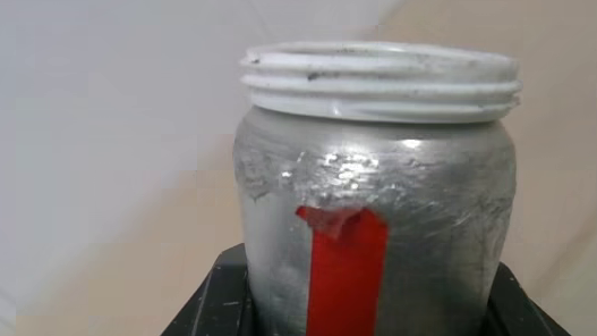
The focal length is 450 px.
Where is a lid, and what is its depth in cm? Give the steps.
Pixel: (337, 80)
Edges: (244, 76), (520, 87)
Apparent size = sqrt((520 - 244)^2 + (87 - 76)^2) = 276 px
Actual size: about 3.8 cm
Distance = focal length * actual size / apparent size = 450 * 3.8 / 276 = 6.2 cm
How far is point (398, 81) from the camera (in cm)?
5.7
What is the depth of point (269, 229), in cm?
6.4
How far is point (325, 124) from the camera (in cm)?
6.0
